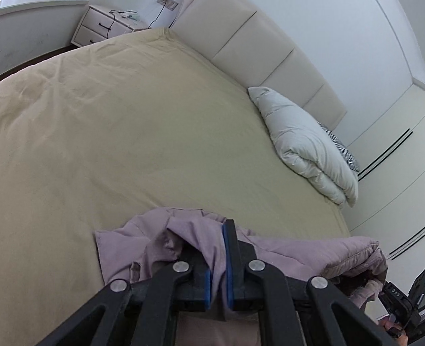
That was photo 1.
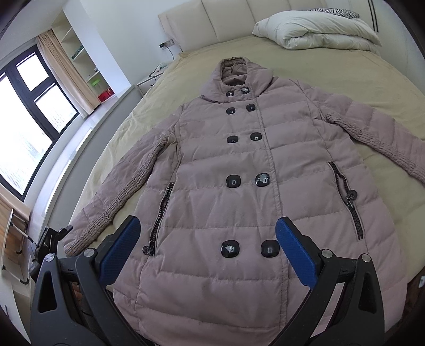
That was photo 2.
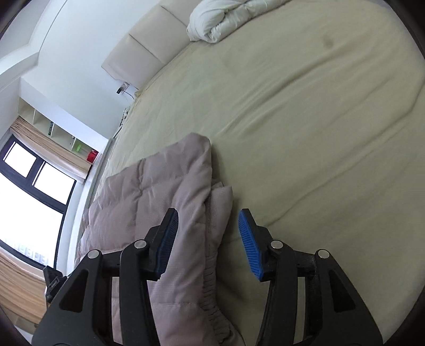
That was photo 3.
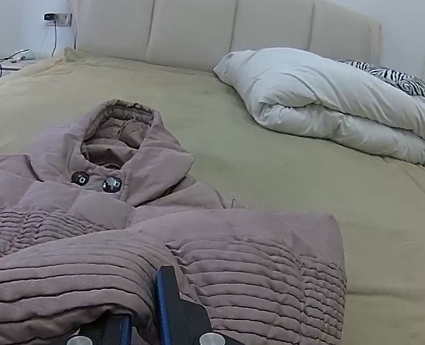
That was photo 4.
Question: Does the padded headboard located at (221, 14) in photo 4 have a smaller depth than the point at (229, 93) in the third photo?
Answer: No

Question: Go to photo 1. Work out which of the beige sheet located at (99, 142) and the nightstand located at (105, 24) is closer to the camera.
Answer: The beige sheet

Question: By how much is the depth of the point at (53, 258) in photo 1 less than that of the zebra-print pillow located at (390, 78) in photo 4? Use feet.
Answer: 3.5 ft

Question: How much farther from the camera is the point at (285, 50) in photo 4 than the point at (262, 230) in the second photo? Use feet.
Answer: 3.1 ft

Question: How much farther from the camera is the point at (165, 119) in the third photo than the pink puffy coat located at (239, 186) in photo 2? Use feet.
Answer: 0.7 ft

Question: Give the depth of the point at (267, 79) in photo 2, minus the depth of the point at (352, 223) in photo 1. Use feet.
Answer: -3.9 ft

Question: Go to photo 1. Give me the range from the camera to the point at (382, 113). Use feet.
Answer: 5.6 ft

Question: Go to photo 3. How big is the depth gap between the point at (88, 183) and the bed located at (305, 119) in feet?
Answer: 4.5 ft

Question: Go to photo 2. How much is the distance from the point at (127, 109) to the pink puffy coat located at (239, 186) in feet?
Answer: 5.8 ft

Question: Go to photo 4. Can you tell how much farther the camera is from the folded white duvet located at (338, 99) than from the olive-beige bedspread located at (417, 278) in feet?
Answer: 1.8 ft

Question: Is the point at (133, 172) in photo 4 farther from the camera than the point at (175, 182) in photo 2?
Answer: Yes

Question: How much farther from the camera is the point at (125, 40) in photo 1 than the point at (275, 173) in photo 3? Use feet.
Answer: 1.6 ft

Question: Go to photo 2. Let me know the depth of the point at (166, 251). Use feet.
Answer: 0.8 ft

